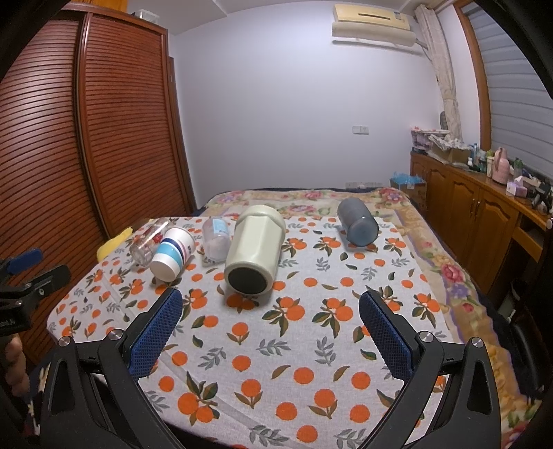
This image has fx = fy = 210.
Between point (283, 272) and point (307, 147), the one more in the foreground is point (283, 272).
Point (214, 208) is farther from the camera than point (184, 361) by 114.6 cm.
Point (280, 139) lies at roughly 207.9 cm from the camera.
